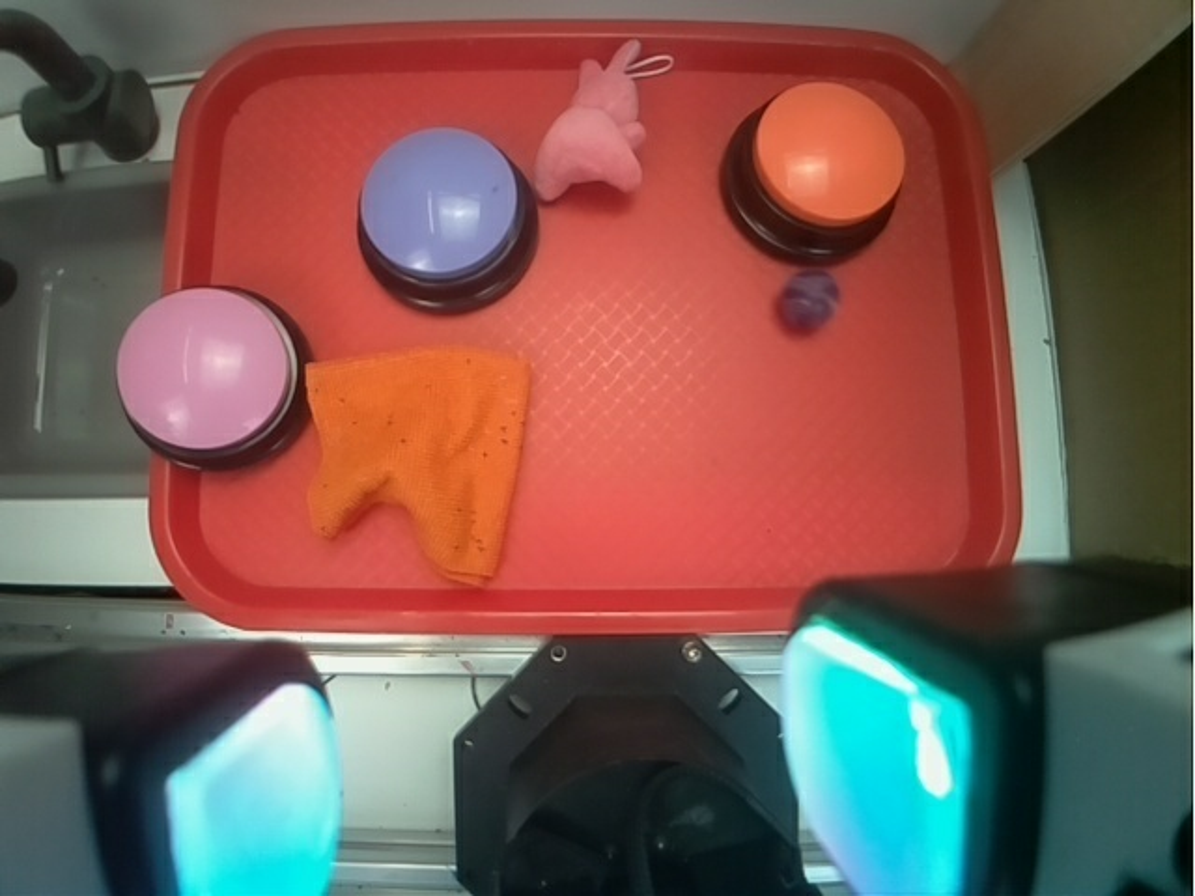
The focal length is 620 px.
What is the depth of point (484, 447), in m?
0.28
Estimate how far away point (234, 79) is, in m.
0.30
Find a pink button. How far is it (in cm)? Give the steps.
Position in the image: (206, 363)
Opposite edges: (118, 368), (295, 368)
Apparent span = 295 − 118 = 177 px
Physical span ≈ 7.5 cm
Distance = focal length × physical span ÷ apparent span = 620 × 7.5 ÷ 177 = 26.3 cm
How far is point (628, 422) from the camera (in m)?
0.30
